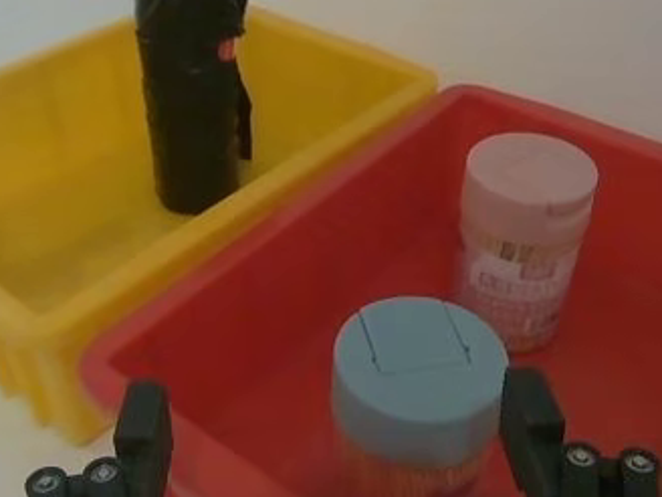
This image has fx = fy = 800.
does pixel (386, 45) exceed 30 centimetres in distance from the camera
Reply YES or NO.
=> YES.
Could you check if pixel (656, 29) is closer to the camera than 28 centimetres? Reply YES or NO.
=> NO.
Measure the straight-line distance from pixel (656, 29) to pixel (368, 471). (Unit: cm) A rough figure will do. Digits only.
=> 30
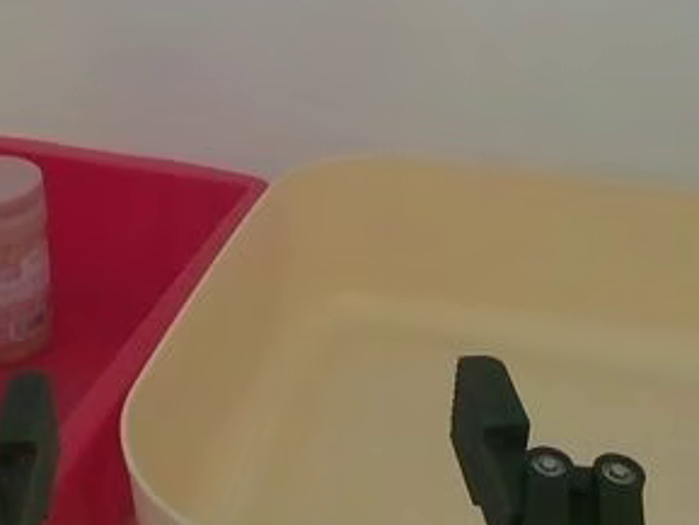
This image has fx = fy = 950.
does pixel (475, 209) exceed 31 centimetres in distance from the camera
Reply YES or NO.
=> YES.
Could you check if pixel (373, 497) is closer to the camera than 30 centimetres? Reply YES or NO.
=> NO.
Measure the straight-line distance from pixel (134, 308) to pixel (252, 325). (Unit: cm) A rough figure will do. Digits only.
=> 8
